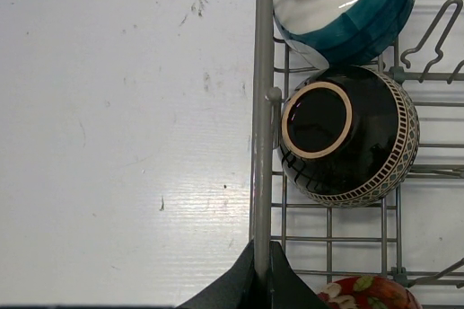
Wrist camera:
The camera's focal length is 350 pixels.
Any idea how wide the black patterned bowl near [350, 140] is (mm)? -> ~94 mm.
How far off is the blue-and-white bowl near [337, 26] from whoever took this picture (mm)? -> ~238 mm.
